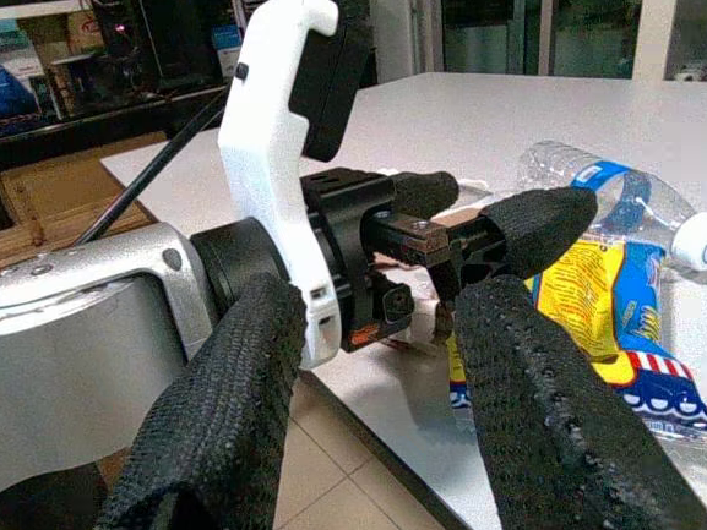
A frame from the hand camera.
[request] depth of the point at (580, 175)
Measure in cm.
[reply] Depth: 33.1 centimetres.
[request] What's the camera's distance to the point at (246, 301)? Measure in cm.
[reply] Estimated at 8.9 centimetres.
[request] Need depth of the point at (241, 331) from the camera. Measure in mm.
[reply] The depth is 79 millimetres.
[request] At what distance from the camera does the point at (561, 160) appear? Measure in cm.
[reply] 35.3 centimetres from the camera.
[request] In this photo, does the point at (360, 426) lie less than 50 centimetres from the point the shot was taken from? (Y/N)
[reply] Y
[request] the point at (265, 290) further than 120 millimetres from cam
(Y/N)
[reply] N
